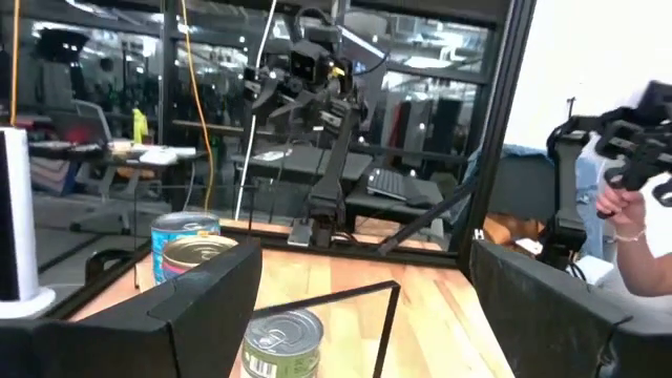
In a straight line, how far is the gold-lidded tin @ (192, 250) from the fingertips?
Roughly 13 inches.

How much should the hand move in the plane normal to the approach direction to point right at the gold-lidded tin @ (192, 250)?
7 inches left, 6 inches down.

